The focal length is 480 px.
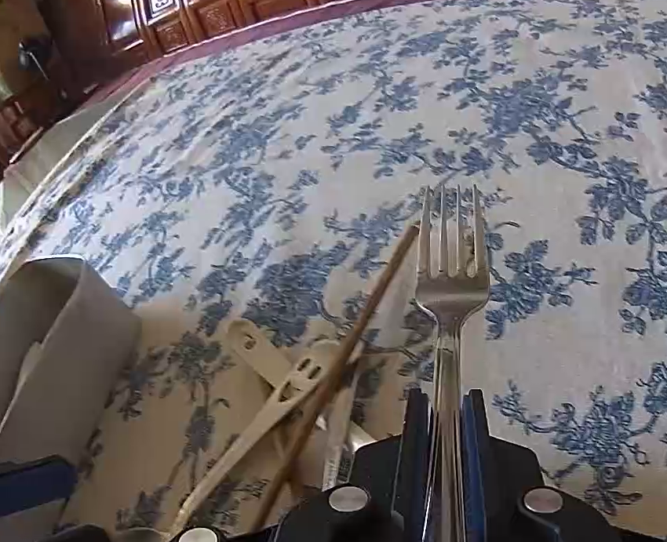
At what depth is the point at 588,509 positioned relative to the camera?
0.068 meters

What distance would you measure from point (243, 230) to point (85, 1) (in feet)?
6.357

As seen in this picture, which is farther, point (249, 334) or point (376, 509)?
point (249, 334)

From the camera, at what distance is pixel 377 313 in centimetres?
21.7

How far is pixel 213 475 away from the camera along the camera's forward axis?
0.623 feet

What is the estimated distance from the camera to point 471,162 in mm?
266

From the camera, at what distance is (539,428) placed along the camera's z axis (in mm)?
151

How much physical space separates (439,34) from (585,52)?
0.160 meters

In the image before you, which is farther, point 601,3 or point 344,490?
point 601,3

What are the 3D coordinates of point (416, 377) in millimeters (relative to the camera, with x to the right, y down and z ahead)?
(32, 42, 186)

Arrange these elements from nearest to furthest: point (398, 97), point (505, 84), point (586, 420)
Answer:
point (586, 420)
point (505, 84)
point (398, 97)

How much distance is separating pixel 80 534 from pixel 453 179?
0.805 ft

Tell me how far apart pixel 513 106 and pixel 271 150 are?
0.184 m

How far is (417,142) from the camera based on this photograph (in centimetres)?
29.8

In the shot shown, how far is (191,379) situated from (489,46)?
1.153 ft

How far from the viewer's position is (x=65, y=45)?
1.736m

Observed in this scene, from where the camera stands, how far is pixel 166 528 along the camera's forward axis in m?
0.182

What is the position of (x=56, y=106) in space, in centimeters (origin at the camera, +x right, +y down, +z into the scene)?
(-114.7, -64.3, 162.9)

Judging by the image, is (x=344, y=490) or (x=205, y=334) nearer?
(x=344, y=490)

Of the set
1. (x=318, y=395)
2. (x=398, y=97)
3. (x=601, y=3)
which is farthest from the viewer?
(x=601, y=3)

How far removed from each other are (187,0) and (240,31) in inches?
11.68

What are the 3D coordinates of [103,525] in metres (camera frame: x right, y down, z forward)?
(-0.121, 0.120, 0.196)

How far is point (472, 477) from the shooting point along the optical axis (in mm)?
84
